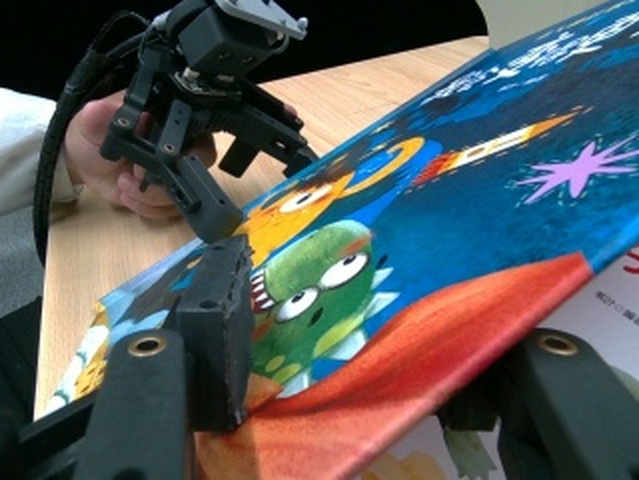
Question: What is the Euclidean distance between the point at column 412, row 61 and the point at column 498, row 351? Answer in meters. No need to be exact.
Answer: 0.58 meters

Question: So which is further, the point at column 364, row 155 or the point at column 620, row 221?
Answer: The point at column 364, row 155 is further.

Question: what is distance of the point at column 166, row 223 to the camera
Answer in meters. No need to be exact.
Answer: Approximately 0.31 meters.

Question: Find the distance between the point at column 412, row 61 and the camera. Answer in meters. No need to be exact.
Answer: The point at column 412, row 61 sits about 0.58 meters away.

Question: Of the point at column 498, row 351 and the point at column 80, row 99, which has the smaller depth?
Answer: The point at column 498, row 351 is the nearer one.

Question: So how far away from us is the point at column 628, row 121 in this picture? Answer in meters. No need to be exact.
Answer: The camera is 0.10 meters from the point at column 628, row 121.

